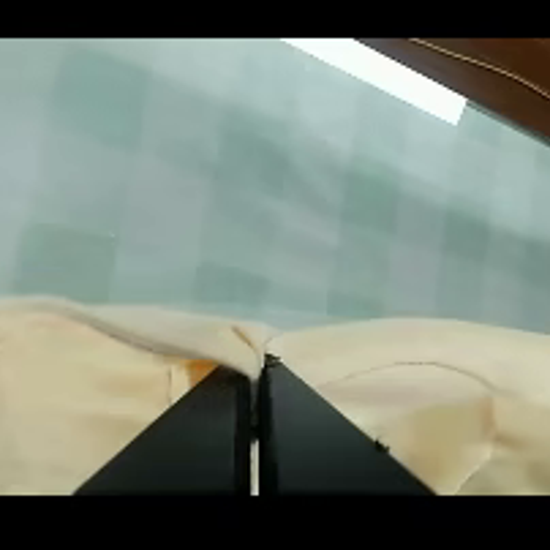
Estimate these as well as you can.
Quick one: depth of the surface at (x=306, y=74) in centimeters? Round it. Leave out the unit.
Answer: 33
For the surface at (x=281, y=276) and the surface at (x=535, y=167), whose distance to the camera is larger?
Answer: surface at (x=535, y=167)
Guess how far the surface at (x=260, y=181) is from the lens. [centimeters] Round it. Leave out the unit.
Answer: 31
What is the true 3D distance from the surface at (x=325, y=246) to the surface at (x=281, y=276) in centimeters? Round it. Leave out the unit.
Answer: 3
